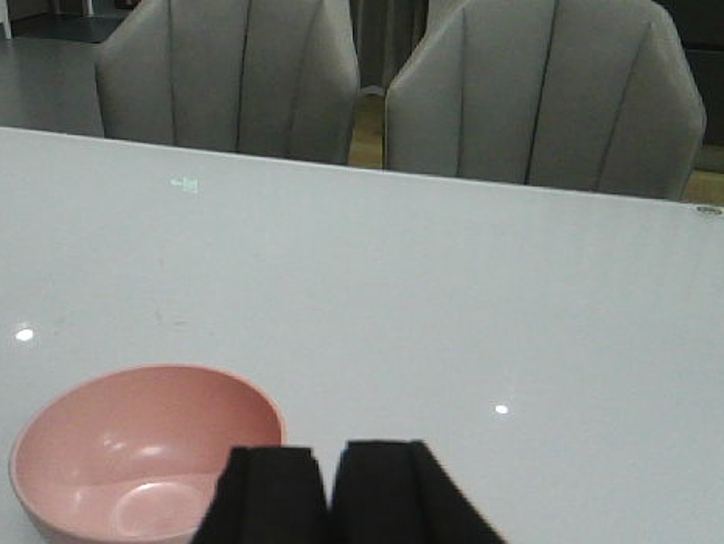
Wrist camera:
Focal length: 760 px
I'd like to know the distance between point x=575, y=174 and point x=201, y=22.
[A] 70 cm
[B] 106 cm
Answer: [A]
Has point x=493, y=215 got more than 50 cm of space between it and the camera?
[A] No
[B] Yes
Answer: [B]
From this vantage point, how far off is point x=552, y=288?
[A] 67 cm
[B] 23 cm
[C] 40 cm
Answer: [A]
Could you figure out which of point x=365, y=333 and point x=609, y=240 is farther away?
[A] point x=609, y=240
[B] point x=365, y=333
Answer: [A]
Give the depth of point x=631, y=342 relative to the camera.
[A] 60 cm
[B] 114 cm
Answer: [A]
